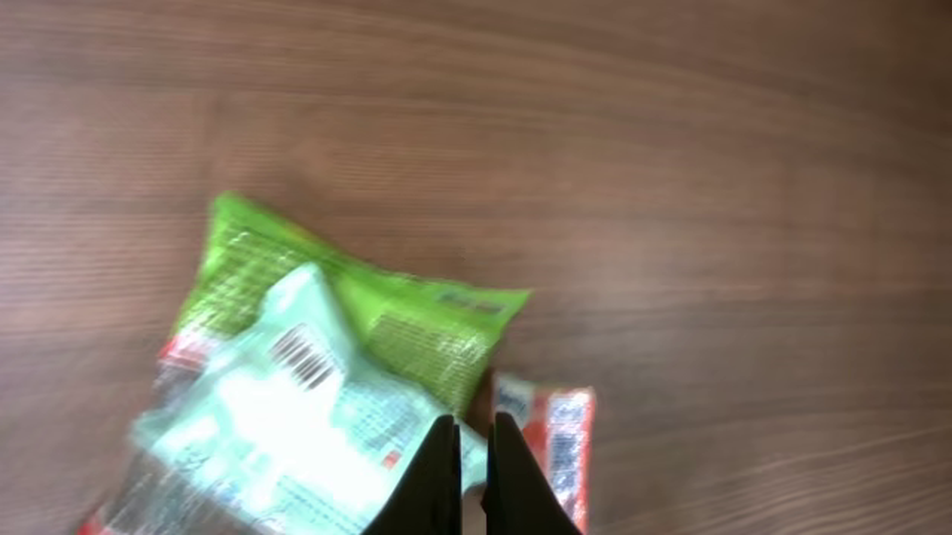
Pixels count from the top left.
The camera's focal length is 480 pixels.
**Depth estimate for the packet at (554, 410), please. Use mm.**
210 millimetres

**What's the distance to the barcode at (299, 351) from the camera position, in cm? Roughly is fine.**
19 centimetres

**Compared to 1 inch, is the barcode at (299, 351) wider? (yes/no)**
no

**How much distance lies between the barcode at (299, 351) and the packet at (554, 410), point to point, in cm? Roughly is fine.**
11 centimetres

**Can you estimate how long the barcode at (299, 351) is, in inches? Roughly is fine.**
1 inch

